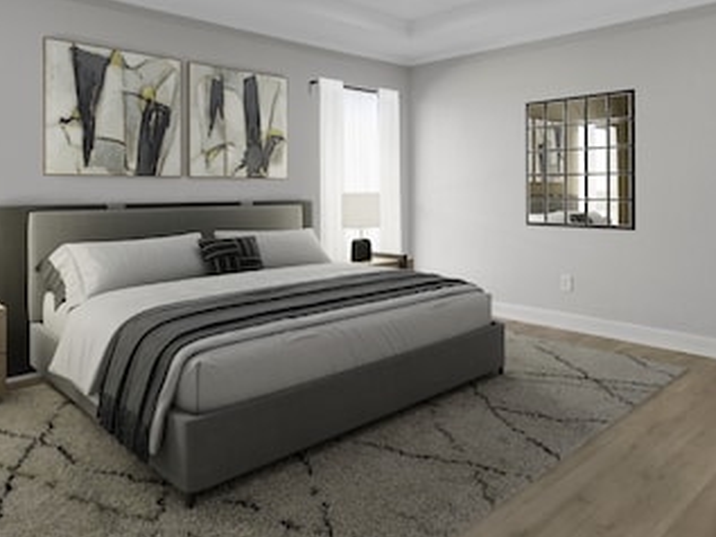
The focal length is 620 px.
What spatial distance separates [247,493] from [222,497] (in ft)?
0.30

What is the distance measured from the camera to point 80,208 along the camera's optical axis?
13.5 ft

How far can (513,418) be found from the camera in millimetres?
3159

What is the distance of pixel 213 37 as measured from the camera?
4574 millimetres

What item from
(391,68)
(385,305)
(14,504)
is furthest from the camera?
(391,68)

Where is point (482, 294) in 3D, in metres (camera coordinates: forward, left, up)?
(3.63, -0.74, -0.14)

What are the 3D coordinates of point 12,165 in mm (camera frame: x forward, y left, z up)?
(3855, 2031, 637)

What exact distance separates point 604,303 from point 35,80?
13.8ft

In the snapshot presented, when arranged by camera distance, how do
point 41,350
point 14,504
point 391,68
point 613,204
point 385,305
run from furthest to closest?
point 391,68, point 613,204, point 41,350, point 385,305, point 14,504

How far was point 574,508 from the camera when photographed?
2.37 meters

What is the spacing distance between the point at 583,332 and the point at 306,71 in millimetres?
3144

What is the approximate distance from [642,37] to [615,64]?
274 mm

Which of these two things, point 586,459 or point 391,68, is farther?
point 391,68

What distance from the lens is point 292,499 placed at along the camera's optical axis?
8.20 feet

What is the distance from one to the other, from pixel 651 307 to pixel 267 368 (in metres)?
3.07

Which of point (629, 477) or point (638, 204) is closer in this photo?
point (629, 477)

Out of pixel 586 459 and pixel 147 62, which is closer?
pixel 586 459

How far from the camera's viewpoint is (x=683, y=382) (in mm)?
3639

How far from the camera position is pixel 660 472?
2588mm

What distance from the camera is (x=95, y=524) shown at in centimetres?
240

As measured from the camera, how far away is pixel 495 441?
2919 mm

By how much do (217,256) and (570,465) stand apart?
8.12 ft

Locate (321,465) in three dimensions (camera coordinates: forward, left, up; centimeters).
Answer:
(275, 13, -81)
